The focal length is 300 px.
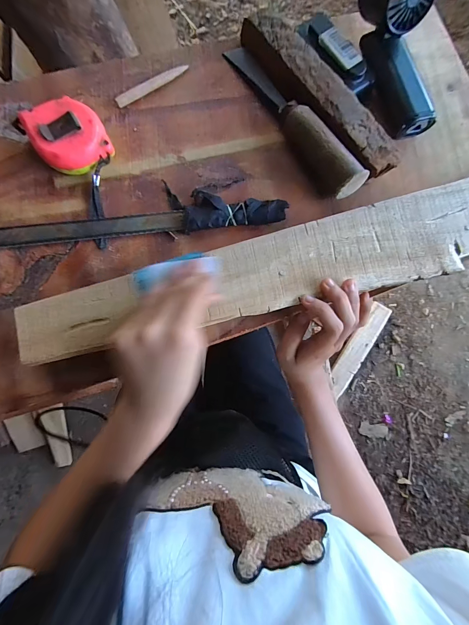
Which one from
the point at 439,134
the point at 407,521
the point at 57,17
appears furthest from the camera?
the point at 407,521

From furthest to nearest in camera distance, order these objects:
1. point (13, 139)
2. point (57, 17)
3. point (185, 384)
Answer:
point (57, 17)
point (13, 139)
point (185, 384)

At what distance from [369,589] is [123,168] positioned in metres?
0.395

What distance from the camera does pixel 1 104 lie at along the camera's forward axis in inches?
12.06

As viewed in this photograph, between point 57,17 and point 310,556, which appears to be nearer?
point 310,556

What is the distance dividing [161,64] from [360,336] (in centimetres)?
110.2

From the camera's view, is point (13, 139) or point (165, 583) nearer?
point (165, 583)

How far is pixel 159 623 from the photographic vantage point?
0.166m

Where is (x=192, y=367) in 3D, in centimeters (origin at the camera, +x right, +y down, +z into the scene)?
(-3.5, 4.6, 25.0)

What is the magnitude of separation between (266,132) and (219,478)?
0.365m

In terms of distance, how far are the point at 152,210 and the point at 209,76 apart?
17.1 centimetres

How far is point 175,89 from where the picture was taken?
32.6cm

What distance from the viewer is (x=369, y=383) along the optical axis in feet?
3.928

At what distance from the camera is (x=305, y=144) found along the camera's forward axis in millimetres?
307

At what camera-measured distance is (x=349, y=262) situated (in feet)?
0.954

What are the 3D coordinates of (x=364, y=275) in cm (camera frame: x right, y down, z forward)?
(12.7, -3.6, 29.0)

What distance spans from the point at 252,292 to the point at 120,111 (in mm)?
243

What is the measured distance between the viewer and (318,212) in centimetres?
31.9

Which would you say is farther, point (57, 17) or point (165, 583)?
point (57, 17)

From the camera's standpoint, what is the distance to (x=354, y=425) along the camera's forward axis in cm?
117.3

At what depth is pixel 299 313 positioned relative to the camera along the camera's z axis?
30.3 centimetres

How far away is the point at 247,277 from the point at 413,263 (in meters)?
0.167

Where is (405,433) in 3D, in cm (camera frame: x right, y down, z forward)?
(67.0, 47.6, 116.6)
